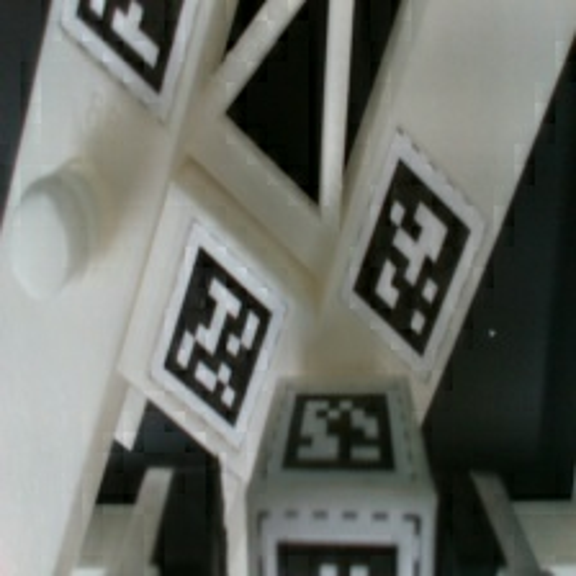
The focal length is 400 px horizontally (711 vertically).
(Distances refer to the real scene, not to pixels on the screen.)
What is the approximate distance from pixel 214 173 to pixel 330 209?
30 millimetres

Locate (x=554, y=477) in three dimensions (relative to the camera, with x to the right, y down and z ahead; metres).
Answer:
(0.138, 0.057, 0.214)

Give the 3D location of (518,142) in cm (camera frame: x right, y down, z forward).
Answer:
(5.3, -1.9, 9.6)

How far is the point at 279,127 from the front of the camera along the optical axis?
185mm

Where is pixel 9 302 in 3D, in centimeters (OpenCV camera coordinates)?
(-7.1, 0.3, 10.2)

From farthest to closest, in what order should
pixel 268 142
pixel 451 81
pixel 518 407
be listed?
pixel 518 407 → pixel 268 142 → pixel 451 81

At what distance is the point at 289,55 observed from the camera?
0.180 m

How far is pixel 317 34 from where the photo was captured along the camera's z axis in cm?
17.9

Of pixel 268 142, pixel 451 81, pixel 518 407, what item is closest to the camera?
pixel 451 81

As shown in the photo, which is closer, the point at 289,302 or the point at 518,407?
the point at 289,302

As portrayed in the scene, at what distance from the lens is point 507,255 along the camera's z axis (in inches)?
7.69

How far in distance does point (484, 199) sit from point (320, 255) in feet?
0.133

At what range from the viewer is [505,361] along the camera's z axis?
0.669ft

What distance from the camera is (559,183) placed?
0.190 metres

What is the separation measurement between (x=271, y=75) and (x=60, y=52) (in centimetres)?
10.0

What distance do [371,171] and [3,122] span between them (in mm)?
174

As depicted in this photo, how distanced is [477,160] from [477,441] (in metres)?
0.140

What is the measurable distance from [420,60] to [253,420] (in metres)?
0.065

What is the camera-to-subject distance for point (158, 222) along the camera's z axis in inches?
3.90

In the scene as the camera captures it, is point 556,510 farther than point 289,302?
Yes

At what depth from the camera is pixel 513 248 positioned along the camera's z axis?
0.639 feet

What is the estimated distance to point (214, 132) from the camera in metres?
0.102

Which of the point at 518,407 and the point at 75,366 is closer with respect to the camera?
the point at 75,366
